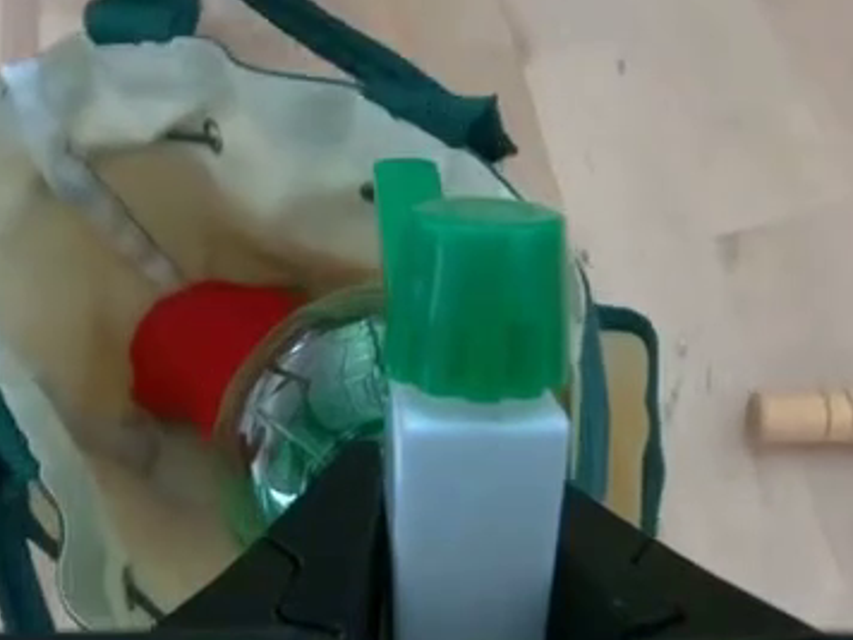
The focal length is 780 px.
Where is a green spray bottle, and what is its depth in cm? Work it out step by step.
Pixel: (470, 348)
Edge pixels: (387, 465), (566, 460)
Span in the image = sqrt((566 - 387)**2 + (465 - 460)**2) = 179 px
True span ~ 1.6 cm
Depth = focal length * true span / span in the image = 780 * 1.6 / 179 = 7.0 cm
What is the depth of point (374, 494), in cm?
8.7
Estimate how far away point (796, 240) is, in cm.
27.3
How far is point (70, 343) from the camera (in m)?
0.218
